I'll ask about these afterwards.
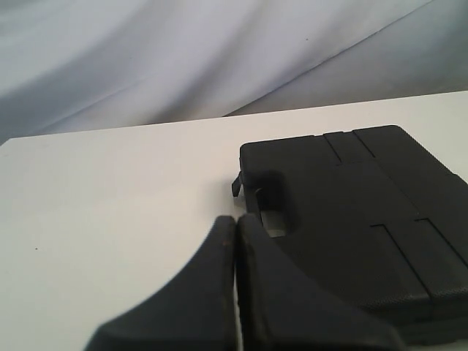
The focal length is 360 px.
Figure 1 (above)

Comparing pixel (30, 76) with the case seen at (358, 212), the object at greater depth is pixel (30, 76).
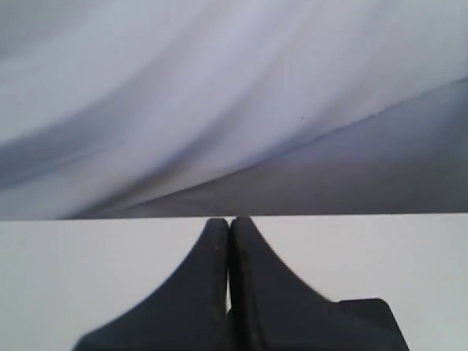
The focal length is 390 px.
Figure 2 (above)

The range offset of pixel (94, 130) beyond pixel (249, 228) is 773 mm.
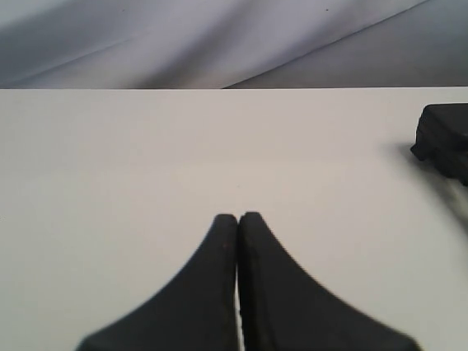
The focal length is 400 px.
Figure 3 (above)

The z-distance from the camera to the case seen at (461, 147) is 430 mm.
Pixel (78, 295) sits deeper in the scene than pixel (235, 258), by 247 mm.
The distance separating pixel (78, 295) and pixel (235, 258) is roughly 289 mm.
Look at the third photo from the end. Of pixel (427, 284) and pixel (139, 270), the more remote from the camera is pixel (139, 270).
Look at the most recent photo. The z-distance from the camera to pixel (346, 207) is 420 mm.
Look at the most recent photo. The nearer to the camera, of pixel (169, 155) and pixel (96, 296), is pixel (96, 296).
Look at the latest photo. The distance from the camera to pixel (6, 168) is 496 mm.
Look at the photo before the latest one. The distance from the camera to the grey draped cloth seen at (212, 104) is 852 mm.
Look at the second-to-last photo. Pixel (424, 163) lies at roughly 984 mm from the camera.
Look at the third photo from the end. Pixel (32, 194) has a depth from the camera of 533 mm.
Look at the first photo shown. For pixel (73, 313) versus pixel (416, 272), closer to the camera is pixel (416, 272).
